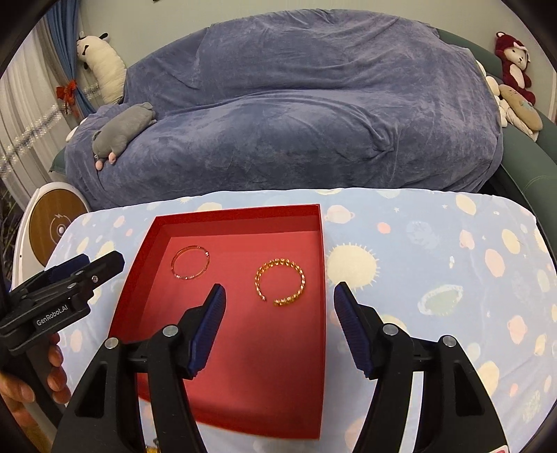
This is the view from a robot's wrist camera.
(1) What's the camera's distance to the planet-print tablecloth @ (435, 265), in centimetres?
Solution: 22.2 centimetres.
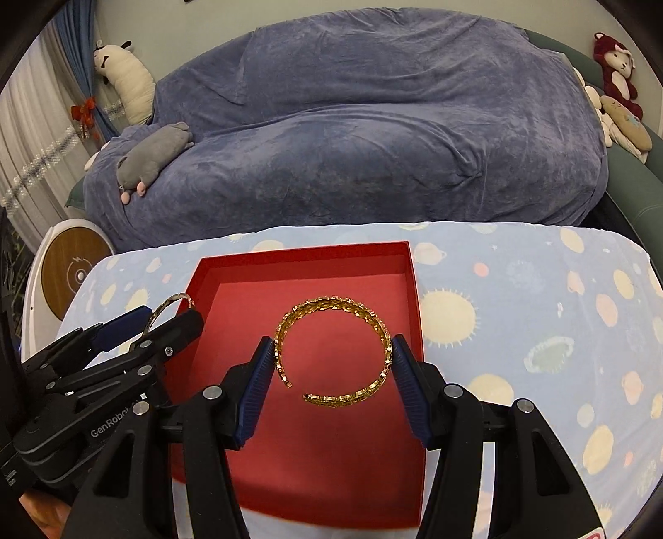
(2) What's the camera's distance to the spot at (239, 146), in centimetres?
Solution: 81.7 centimetres.
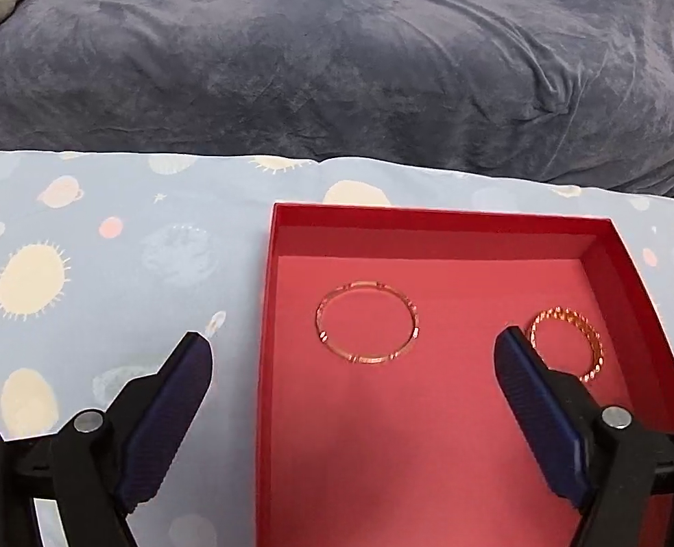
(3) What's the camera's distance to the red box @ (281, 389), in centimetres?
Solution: 22.7 centimetres.
